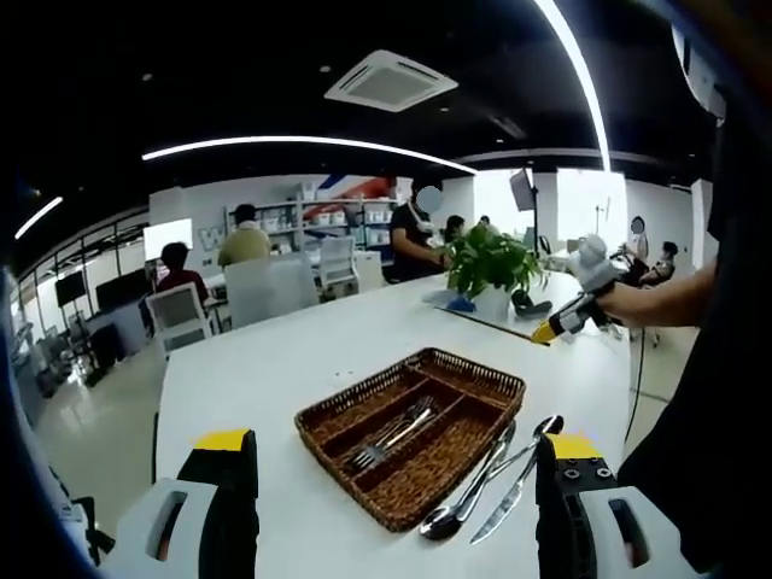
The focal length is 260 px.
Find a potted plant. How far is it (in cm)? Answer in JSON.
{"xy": [491, 264], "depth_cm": 76.9}
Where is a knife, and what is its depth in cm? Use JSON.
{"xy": [513, 495], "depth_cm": 26.1}
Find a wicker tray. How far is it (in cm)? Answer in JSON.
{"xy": [478, 398], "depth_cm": 40.4}
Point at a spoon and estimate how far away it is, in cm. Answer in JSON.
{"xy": [446, 519], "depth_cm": 22.8}
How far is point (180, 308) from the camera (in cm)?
127.9
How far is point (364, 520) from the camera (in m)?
0.242
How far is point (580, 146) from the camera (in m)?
2.811
